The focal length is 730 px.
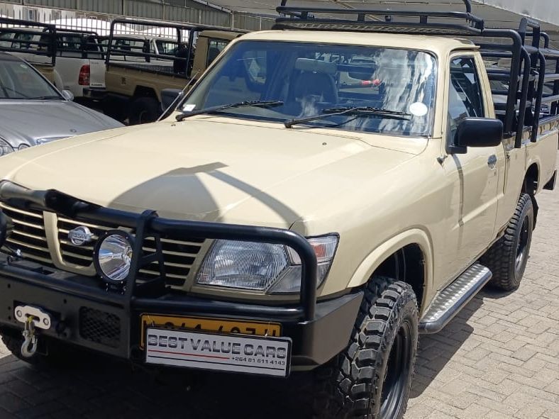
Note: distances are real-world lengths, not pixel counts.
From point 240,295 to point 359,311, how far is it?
61 centimetres

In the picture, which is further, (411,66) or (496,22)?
(496,22)

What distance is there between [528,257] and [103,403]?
16.0ft

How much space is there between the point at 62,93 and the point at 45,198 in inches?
253

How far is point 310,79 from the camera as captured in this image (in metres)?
4.31

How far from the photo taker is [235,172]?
3.22 meters

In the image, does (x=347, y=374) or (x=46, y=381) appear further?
(x=46, y=381)

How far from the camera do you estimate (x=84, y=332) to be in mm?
2812

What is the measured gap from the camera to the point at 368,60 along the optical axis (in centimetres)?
425

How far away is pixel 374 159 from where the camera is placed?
141 inches

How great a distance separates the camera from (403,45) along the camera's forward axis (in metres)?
4.29

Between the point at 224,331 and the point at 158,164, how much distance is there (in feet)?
3.18

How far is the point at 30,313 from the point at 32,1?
24.4 m

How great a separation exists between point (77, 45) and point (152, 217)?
14151mm

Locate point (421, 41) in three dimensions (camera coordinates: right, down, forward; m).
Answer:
(0.83, -0.99, 4.33)

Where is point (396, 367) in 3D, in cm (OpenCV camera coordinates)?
(56, 76, 354)

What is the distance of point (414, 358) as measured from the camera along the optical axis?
360 cm

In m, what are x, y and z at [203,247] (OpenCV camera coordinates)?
(-0.29, 0.15, 2.81)

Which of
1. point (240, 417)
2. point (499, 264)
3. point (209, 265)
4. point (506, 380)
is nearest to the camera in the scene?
point (209, 265)

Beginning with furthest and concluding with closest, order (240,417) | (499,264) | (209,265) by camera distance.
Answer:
1. (499,264)
2. (240,417)
3. (209,265)

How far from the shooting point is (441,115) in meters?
4.00

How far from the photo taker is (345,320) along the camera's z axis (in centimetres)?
288

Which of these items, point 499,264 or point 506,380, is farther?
point 499,264
